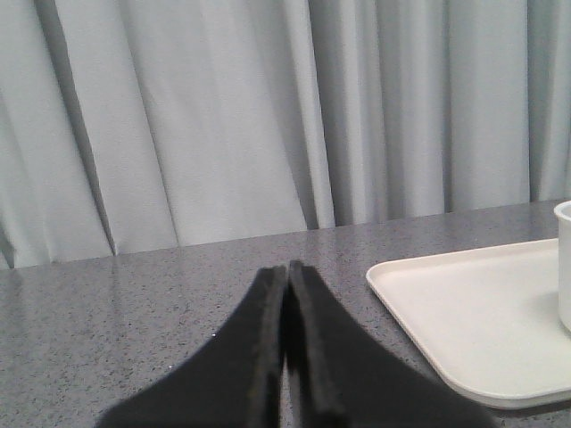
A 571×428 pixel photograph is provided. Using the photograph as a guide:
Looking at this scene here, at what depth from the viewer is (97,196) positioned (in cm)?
60.9

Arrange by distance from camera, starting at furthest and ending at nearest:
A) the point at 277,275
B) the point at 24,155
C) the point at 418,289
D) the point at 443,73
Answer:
1. the point at 443,73
2. the point at 24,155
3. the point at 418,289
4. the point at 277,275

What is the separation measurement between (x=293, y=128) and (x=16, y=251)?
1.389ft

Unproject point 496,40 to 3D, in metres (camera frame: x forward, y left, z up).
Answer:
(0.637, -0.304, 0.222)

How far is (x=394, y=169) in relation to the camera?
0.689 m

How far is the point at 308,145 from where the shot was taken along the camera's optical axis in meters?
0.640

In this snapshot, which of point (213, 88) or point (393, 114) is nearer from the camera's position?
point (213, 88)

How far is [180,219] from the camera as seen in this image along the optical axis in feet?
2.082

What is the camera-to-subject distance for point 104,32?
21.79 inches

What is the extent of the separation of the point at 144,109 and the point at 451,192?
0.484 m

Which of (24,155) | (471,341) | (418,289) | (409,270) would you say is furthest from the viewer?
(24,155)

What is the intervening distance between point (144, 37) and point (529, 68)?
1.830ft

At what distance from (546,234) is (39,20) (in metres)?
0.682

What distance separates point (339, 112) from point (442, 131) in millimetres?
161

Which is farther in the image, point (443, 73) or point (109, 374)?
point (443, 73)

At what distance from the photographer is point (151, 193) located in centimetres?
60.5

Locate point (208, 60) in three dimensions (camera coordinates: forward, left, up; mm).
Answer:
(596, 106, 182)

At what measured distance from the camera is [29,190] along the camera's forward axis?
593mm

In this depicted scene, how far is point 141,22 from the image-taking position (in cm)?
58.8

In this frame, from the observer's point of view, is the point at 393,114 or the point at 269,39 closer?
the point at 269,39

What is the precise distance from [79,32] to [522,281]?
1.861 feet

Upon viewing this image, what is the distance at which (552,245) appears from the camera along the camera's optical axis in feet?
1.521

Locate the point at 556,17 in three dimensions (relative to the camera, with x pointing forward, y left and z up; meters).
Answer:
(0.637, -0.391, 0.256)
